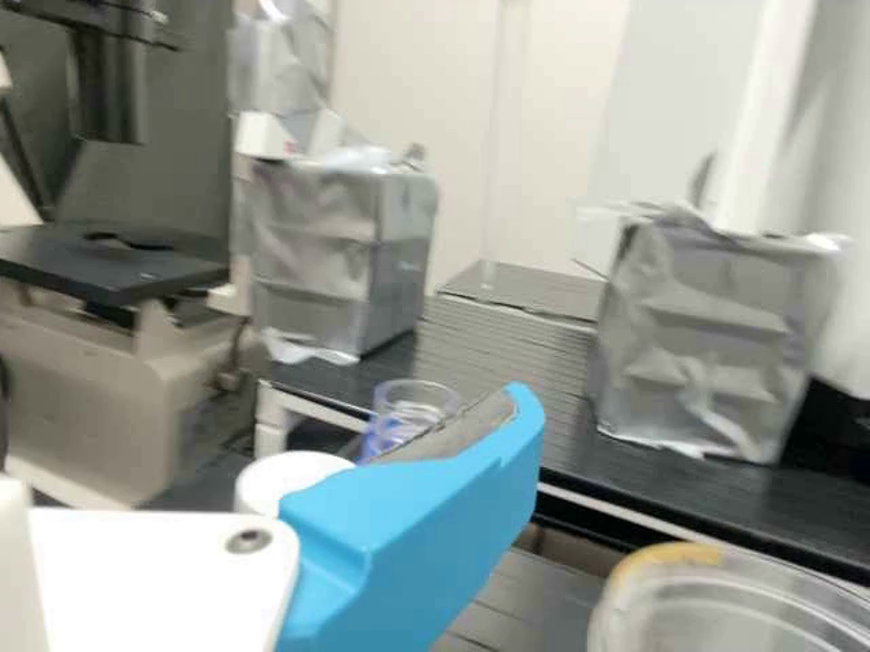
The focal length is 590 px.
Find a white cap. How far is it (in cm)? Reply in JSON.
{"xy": [276, 476], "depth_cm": 18.6}
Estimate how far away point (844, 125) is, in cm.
31.1
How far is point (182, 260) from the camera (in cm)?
44.6
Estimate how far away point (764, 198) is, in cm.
27.3
